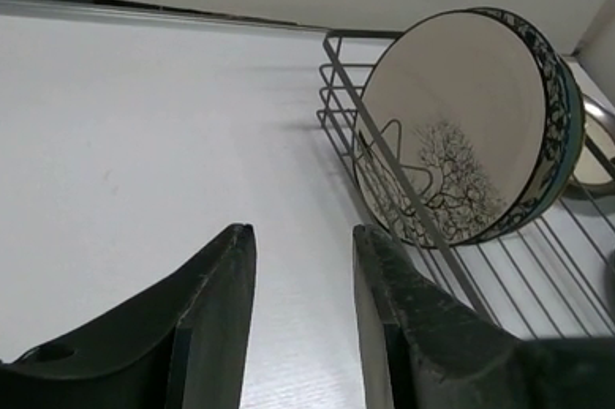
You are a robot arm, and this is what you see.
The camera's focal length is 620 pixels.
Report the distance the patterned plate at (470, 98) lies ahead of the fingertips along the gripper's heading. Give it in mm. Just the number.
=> 295
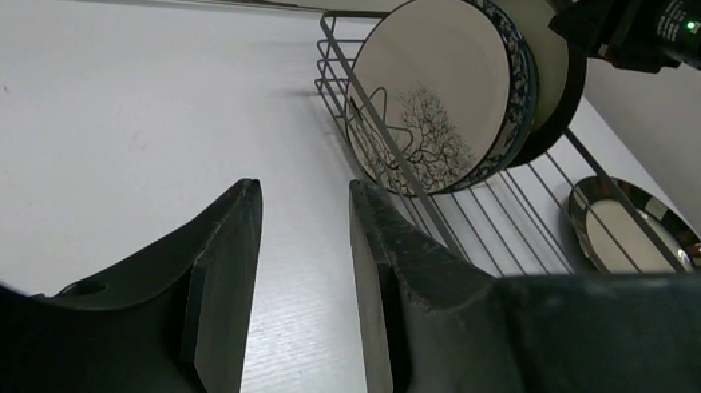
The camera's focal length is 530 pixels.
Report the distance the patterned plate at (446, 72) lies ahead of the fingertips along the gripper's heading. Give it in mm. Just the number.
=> 292
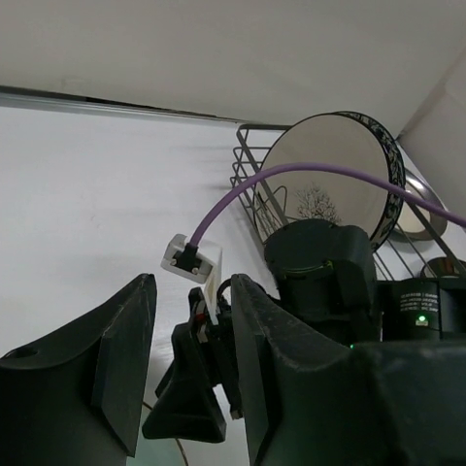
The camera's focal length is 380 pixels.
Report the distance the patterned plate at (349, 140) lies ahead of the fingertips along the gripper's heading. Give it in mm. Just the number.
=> 301
